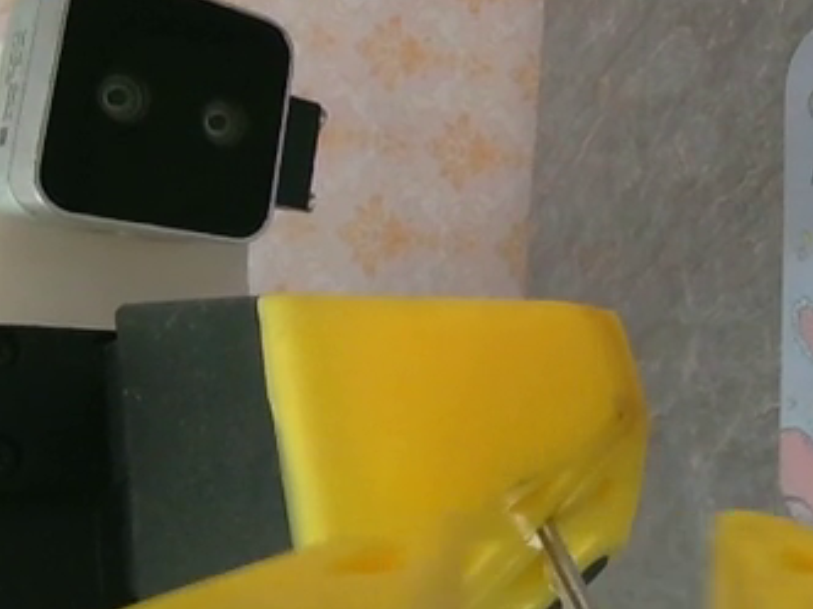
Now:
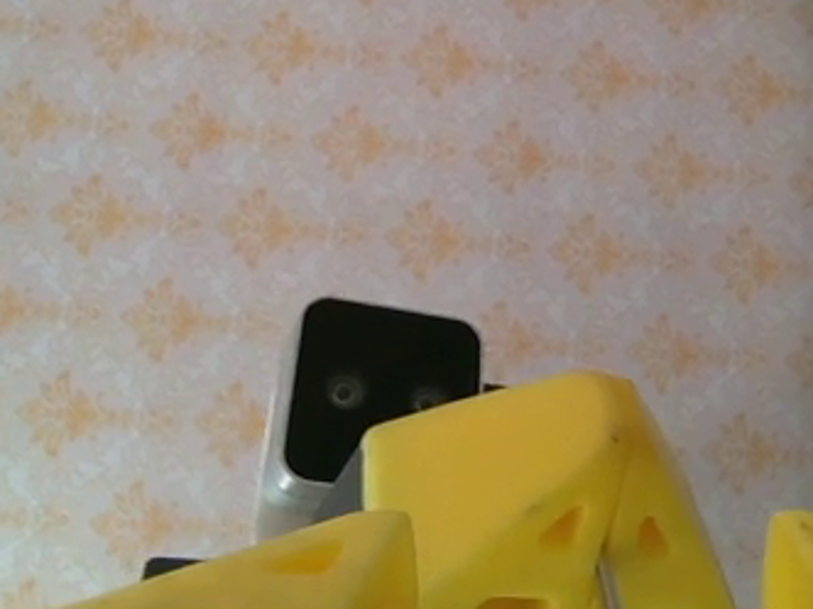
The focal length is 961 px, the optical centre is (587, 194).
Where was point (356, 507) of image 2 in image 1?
moved
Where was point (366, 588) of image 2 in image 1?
on the gripper
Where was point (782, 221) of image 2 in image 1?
[501, 112]
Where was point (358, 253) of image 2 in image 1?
hidden
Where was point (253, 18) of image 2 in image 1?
out of view
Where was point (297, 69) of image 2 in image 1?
out of view
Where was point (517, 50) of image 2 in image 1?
out of view
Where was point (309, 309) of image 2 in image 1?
moved
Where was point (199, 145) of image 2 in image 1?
out of view
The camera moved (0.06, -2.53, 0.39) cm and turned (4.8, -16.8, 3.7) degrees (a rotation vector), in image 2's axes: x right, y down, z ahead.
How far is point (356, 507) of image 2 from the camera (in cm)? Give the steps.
In image 1: it moved, so can't triangulate
Depth by eye ≈ 13.3 cm
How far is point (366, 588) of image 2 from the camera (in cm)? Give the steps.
In image 1: it moves with the camera, so can't triangulate
Depth by eye ≈ 7.7 cm
